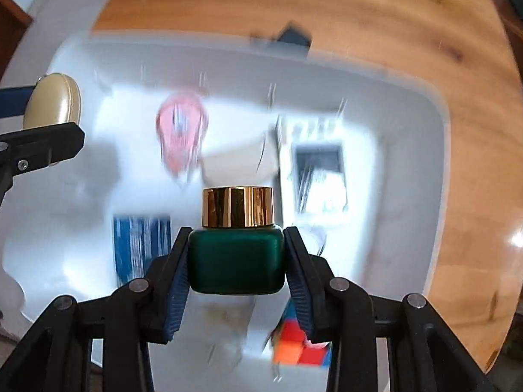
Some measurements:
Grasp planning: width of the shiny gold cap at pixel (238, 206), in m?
Around 0.015 m.
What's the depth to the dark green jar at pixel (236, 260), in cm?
Around 8.8 cm.
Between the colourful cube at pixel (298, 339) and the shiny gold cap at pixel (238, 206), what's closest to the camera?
The shiny gold cap.
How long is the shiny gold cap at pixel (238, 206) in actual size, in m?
Around 0.027 m.
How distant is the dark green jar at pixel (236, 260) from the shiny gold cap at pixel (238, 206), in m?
Around 0.019 m.
